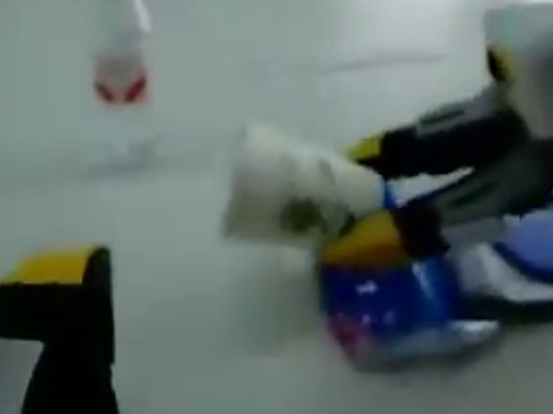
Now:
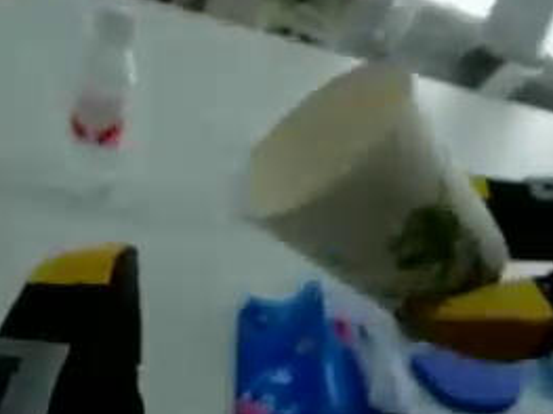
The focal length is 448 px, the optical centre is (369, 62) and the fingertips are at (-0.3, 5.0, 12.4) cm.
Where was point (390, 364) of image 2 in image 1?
[476, 251]
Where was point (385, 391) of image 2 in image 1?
[478, 278]
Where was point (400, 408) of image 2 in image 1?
[496, 291]
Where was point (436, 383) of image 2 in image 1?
[524, 259]
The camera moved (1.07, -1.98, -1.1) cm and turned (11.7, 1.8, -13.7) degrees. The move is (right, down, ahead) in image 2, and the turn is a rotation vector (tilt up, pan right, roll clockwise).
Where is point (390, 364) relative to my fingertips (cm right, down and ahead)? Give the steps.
Match in image 1: (476, 251)
Lens distortion: too large to triangulate
Depth by eye: about 28.1 cm
Right of the camera: about 1.6 cm
Down from the camera: about 22.7 cm
From the fingertips = (right, down, depth) - fingertips = (1.6, 22.7, 28.1) - (-0.3, 5.0, 12.4) = (1.9, 17.7, 15.7) cm
Between the fingers? no
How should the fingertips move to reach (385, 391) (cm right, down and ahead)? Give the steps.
Match in image 1: (478, 278)
Lens distortion: too large to triangulate
Depth by eye: about 25.1 cm
Right of the camera: about 1.1 cm
Down from the camera: about 23.0 cm
From the fingertips = (right, down, depth) - fingertips = (1.1, 23.0, 25.1) - (-0.3, 5.0, 12.4) = (1.4, 18.0, 12.7) cm
Between the fingers? no
